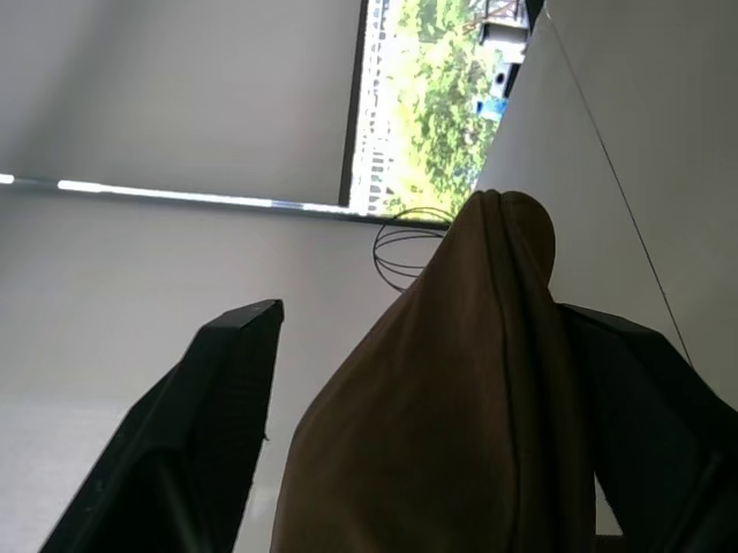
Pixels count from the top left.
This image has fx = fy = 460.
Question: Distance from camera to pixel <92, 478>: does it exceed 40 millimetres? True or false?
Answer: True

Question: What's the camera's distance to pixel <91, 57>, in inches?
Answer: About 37.7 inches

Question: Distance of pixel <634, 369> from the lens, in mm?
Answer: About 71 millimetres

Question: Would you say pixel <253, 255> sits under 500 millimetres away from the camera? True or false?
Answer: False

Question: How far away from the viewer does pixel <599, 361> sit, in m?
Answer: About 0.080 metres

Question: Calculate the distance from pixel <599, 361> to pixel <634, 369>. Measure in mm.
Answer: About 9 millimetres

